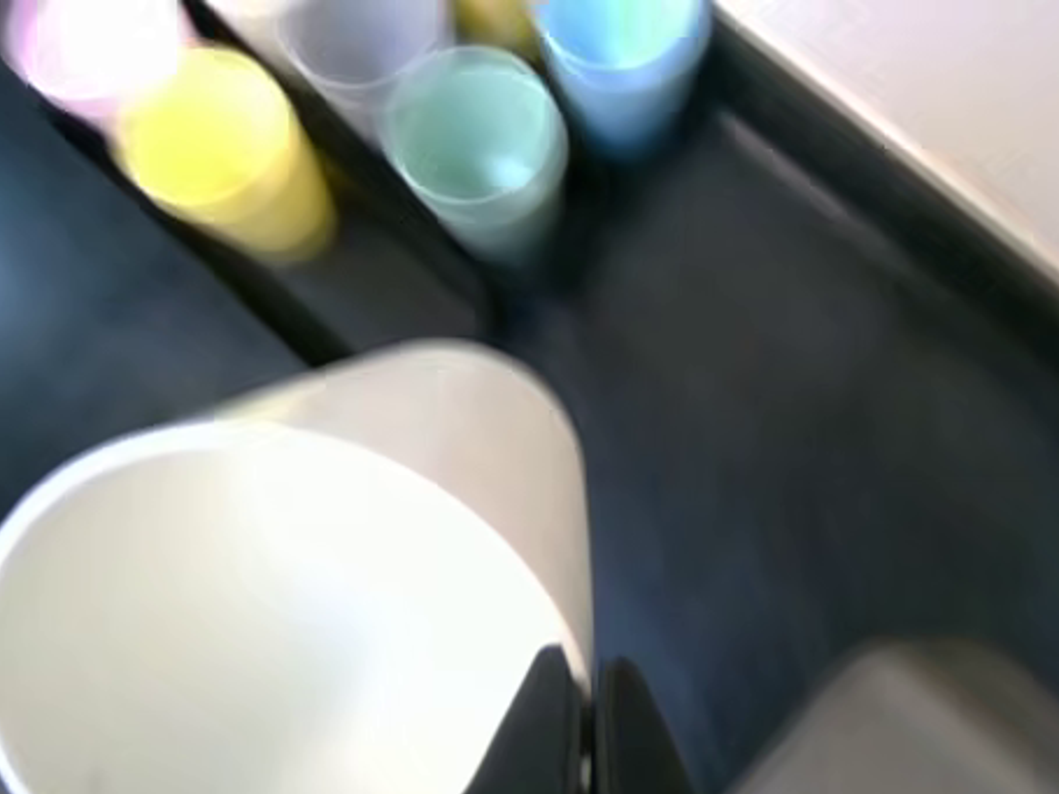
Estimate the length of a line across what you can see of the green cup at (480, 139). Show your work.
Physical span ≈ 9.0 cm
Opposite edges: (416, 66), (553, 222)
Span in pixels = √((553 − 416)² + (222 − 66)²) = 208 px
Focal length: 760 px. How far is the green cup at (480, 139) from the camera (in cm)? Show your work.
Distance = focal length × physical span / span in pixels = 760 × 9.0 / 208 = 32.9 cm
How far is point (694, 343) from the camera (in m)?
0.396
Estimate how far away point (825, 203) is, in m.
0.403
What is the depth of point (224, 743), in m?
0.108
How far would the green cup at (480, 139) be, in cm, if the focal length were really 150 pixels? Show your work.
Distance = focal length × physical span / span in pixels = 150 × 9.0 / 208 = 6.5 cm
